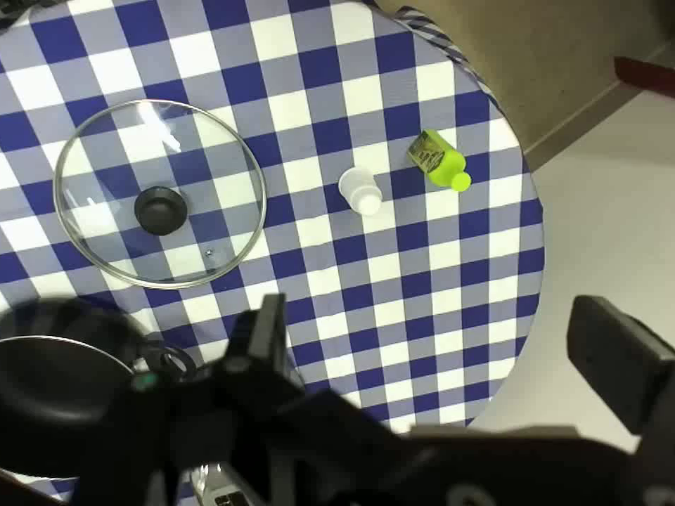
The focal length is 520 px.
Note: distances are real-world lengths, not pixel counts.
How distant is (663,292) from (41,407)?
1098 mm

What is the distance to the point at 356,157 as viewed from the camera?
0.630m

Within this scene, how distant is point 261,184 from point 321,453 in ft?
1.837

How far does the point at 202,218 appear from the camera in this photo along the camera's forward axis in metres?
0.636

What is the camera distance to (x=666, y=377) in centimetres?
12.0

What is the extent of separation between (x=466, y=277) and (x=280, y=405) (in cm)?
67.5

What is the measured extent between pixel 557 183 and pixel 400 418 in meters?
0.893

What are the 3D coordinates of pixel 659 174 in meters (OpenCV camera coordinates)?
(0.773, -0.188, 1.254)

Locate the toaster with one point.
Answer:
(216, 482)

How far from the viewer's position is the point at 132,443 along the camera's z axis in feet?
0.296

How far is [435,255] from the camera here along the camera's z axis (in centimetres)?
71.9

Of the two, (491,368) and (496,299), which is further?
(491,368)

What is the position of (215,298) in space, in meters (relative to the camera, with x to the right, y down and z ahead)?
(-0.167, 0.062, 0.700)

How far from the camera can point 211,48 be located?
1.793 feet

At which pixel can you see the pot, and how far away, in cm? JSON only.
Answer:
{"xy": [29, 403], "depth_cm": 70.0}

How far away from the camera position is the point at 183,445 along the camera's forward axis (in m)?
0.109

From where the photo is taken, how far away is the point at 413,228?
2.267 ft

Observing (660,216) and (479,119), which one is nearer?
(479,119)

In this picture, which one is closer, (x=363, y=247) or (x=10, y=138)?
(x=10, y=138)
